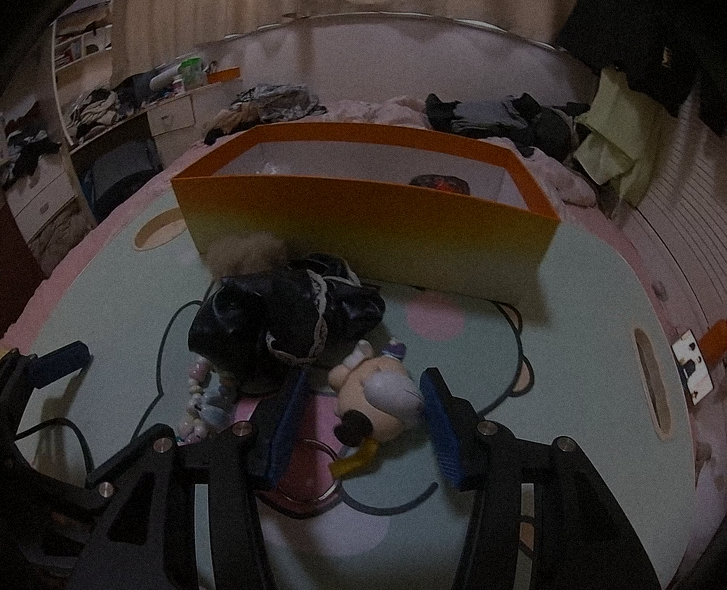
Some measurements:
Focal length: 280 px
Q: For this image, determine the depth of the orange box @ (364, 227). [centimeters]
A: 14.0
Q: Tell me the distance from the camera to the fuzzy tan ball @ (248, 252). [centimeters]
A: 12.2
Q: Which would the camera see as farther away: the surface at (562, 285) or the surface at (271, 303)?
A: surface at (562, 285)
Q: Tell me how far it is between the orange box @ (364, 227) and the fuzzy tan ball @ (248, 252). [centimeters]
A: 5.9
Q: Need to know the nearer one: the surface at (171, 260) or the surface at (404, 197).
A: surface at (404, 197)
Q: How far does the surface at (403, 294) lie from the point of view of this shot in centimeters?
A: 16.4
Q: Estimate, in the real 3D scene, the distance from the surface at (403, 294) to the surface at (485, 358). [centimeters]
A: 6.0
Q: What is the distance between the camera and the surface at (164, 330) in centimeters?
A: 14.1
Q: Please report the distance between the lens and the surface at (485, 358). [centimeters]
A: 13.5
